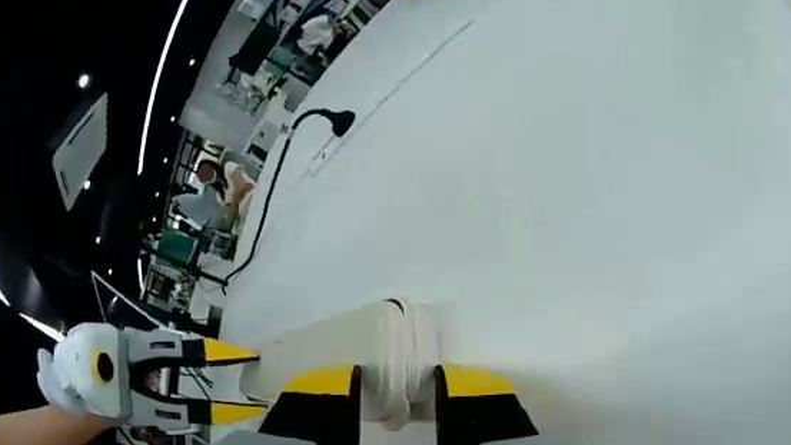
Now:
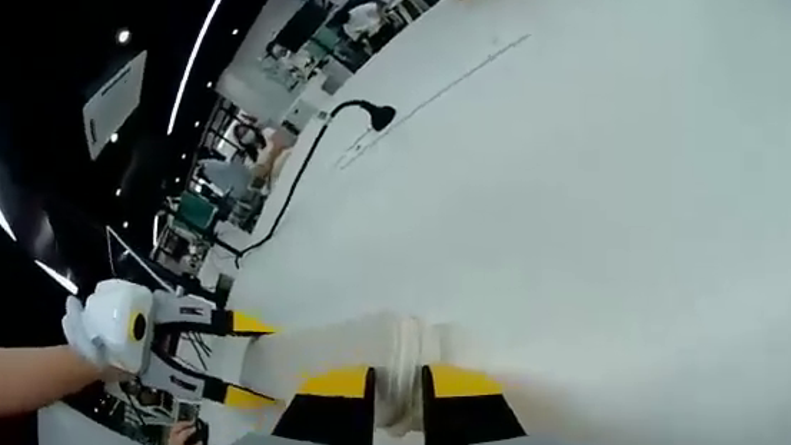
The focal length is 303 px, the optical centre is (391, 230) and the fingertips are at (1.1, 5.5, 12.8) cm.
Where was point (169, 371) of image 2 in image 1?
[153, 406]
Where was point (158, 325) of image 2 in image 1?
[132, 364]
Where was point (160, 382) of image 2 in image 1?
[148, 419]
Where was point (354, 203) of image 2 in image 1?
[325, 207]
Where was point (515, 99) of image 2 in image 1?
[465, 81]
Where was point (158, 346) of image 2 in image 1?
[143, 386]
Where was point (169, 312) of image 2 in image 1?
[140, 349]
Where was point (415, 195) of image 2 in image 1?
[381, 187]
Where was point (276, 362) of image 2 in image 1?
[272, 379]
